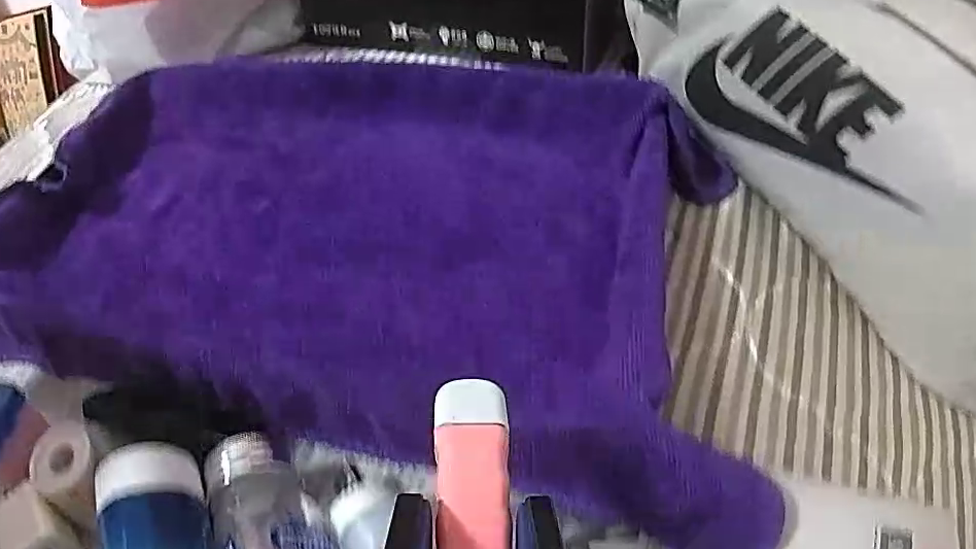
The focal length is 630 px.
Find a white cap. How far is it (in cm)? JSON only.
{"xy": [471, 404], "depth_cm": 13.0}
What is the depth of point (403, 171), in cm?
30.9
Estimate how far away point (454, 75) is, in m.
0.316
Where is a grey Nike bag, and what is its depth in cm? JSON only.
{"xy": [922, 95], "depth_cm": 17.6}
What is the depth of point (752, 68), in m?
0.247
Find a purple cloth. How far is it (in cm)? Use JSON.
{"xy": [337, 229], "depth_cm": 28.5}
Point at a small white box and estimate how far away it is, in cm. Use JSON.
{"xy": [25, 529], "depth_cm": 17.4}
